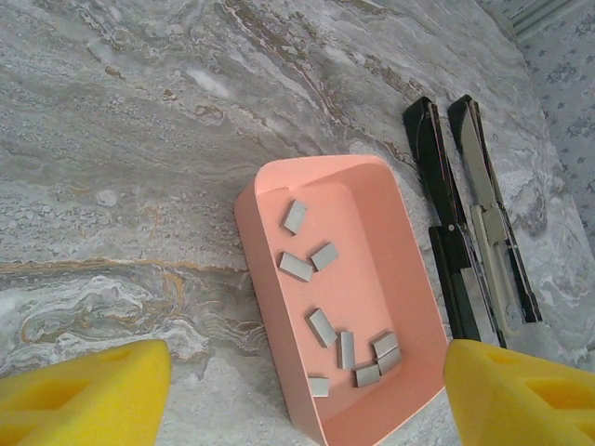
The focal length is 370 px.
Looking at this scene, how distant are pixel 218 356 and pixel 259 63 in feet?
0.744

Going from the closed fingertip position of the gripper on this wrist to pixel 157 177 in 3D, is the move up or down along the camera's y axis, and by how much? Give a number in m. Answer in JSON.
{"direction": "up", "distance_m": 0.064}

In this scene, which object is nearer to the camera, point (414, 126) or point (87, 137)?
point (87, 137)

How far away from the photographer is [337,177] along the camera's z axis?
300 mm

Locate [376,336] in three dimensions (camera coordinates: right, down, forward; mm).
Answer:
(60, 91, 293)

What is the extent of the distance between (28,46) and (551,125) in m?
0.848

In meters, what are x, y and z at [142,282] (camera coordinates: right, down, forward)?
(-0.090, 0.034, 0.205)

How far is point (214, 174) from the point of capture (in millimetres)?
249

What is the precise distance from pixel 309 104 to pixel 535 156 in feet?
1.543

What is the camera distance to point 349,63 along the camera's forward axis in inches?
14.51

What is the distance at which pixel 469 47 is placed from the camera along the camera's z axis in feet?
1.815

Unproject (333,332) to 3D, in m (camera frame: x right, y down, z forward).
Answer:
(0.023, 0.078, 0.263)

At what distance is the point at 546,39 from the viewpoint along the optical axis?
2.380 ft

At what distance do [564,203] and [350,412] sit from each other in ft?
1.900

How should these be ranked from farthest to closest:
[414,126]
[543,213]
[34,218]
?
[543,213], [414,126], [34,218]

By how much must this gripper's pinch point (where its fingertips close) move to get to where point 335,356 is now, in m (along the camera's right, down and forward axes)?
(0.023, 0.062, 0.172)

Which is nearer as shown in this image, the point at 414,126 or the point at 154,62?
the point at 154,62

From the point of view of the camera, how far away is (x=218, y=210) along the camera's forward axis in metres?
0.244

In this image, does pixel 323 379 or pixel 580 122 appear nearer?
pixel 323 379

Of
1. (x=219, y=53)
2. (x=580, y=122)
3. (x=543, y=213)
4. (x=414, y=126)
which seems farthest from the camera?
(x=580, y=122)

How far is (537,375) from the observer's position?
0.069 metres

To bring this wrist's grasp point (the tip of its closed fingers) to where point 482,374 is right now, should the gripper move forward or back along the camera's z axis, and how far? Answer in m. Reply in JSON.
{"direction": "back", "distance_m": 0.018}

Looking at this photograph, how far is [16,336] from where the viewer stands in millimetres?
168

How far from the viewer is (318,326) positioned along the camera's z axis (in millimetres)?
257

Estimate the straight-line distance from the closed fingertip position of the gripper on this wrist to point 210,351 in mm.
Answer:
142

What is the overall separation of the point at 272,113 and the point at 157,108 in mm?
91

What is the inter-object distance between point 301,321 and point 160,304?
0.097m
